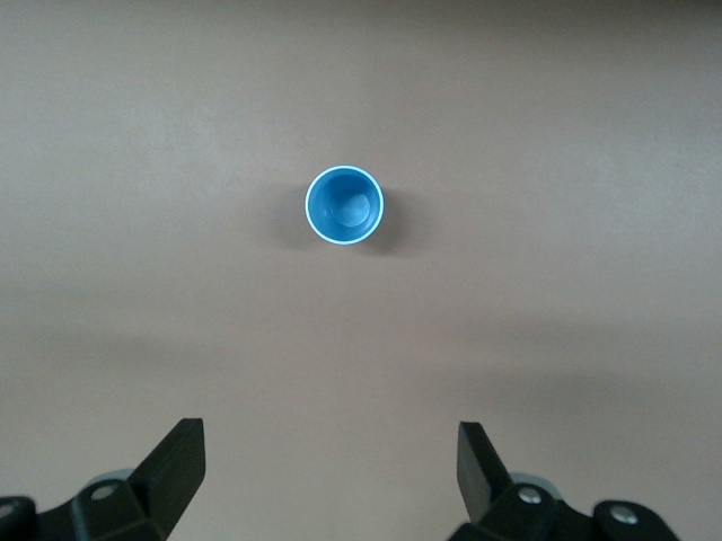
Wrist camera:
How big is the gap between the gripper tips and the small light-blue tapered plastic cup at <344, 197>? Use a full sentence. The separation between the fingertips and the small light-blue tapered plastic cup at <344, 197> measures 16.0 in.
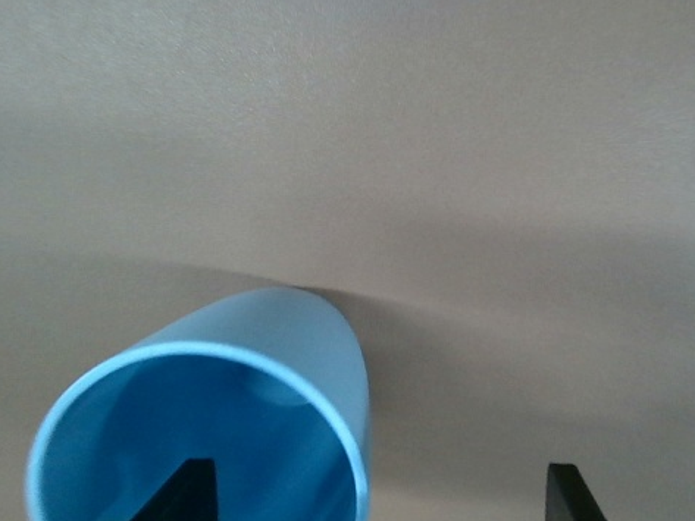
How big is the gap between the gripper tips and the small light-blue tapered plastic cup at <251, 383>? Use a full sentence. The separation between the fingertips and the small light-blue tapered plastic cup at <251, 383> measures 3.7 in.
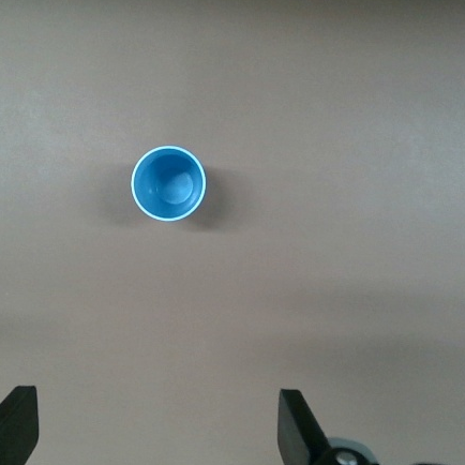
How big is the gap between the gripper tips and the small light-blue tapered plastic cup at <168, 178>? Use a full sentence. The separation between the fingertips and the small light-blue tapered plastic cup at <168, 178> measures 15.9 in.
